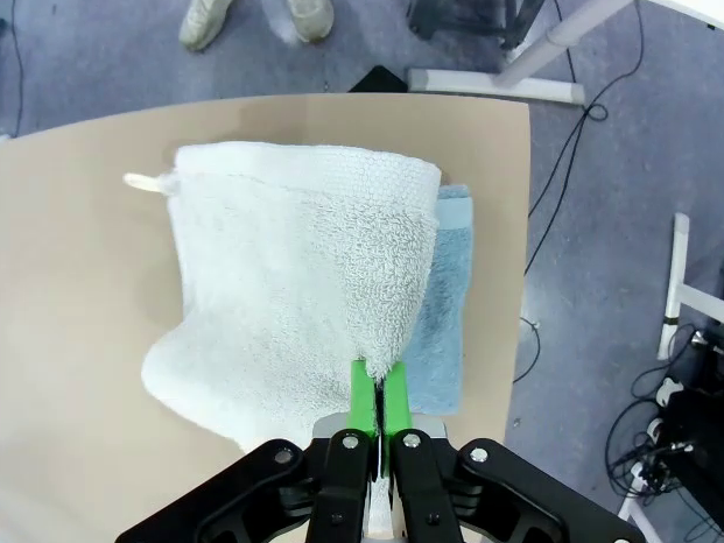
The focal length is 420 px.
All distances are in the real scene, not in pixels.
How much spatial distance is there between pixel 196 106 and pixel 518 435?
136.5 cm

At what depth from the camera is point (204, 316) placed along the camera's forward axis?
22.9 cm

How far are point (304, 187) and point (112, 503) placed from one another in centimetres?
41.7

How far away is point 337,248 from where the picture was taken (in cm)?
15.7

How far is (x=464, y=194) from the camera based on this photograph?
25.3 cm

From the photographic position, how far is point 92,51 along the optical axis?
1.078 m

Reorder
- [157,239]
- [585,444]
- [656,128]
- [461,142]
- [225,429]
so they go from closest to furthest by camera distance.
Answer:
[225,429], [461,142], [157,239], [656,128], [585,444]

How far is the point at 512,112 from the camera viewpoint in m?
0.268

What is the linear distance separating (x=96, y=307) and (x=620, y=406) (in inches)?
60.31

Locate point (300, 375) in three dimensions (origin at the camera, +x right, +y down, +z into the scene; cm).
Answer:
(-2.7, 4.6, 18.1)

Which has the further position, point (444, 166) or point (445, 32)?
point (445, 32)

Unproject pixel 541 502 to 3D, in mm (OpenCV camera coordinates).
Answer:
(39, 50, 77)

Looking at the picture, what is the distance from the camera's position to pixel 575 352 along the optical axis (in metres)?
1.209

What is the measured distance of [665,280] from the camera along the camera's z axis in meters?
1.143

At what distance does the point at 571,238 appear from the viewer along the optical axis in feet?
3.747

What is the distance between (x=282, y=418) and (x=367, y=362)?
6.4 centimetres

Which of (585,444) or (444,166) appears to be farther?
(585,444)
